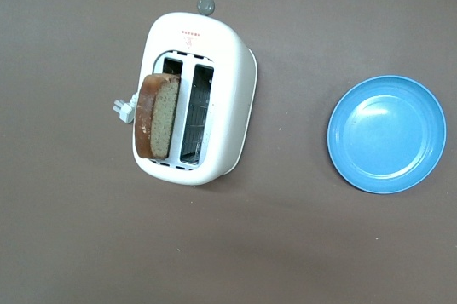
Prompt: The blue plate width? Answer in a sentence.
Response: The width of the blue plate is 19.9 cm.

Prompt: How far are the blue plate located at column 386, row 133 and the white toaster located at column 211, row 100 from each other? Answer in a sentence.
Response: The vector from the blue plate to the white toaster has a length of 31.0 cm.

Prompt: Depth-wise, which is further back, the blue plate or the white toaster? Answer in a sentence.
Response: Of the blue plate and the white toaster, the one with the larger depth is the blue plate.

